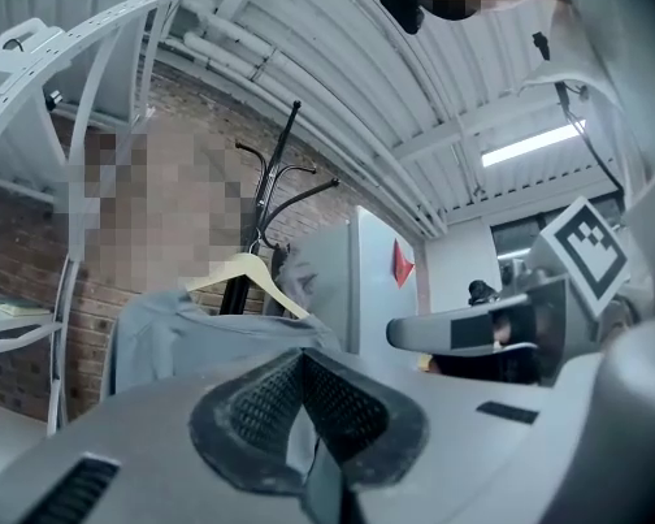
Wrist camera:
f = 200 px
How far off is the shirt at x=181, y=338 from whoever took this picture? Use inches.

11.1

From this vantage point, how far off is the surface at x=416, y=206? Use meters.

2.399

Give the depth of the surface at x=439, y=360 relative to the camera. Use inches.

6.1

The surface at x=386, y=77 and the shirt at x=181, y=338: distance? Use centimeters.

199.0

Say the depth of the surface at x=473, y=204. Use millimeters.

2809

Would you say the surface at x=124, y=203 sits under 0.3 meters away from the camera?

nope

